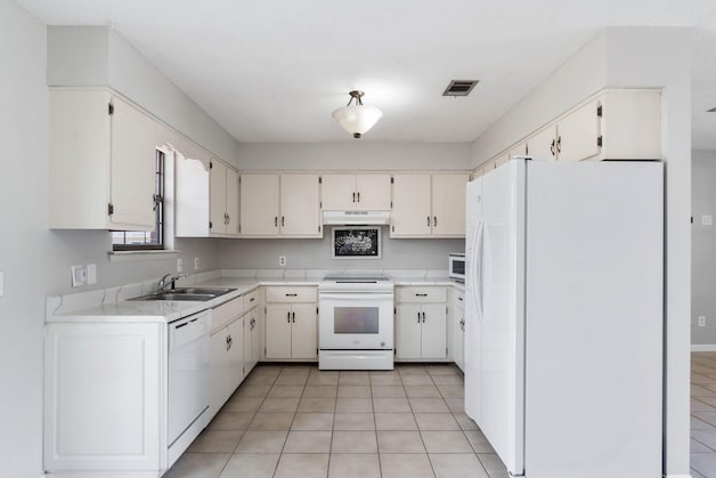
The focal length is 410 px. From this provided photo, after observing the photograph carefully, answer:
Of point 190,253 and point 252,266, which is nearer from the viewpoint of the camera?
point 190,253

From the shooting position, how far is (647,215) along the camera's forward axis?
2.10 meters

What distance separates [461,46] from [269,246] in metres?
3.19

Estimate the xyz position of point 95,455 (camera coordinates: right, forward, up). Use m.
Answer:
(-1.33, 2.08, -1.10)

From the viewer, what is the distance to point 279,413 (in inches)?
122

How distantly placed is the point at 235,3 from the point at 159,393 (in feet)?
6.43

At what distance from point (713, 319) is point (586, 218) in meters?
4.24

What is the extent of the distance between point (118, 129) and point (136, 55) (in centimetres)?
52

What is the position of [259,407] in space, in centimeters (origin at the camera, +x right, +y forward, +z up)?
(-77, 320, -131)

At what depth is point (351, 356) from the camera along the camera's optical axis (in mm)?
4160

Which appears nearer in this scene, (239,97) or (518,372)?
(518,372)

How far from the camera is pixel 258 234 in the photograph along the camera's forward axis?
15.0ft

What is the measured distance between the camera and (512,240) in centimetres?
210

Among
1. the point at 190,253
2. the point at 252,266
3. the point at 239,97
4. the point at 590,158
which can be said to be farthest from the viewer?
the point at 252,266

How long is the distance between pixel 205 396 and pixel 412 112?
8.95 ft

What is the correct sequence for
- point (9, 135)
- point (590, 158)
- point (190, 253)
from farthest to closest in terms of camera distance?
point (190, 253), point (590, 158), point (9, 135)

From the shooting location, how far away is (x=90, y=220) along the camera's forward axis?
84.3 inches

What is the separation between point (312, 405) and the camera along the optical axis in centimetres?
325

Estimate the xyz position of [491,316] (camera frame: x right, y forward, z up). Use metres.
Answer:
(0.78, 2.38, -0.45)

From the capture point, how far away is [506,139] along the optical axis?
140 inches

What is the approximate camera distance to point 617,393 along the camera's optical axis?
6.79 feet

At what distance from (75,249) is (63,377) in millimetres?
685

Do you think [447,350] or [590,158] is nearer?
[590,158]
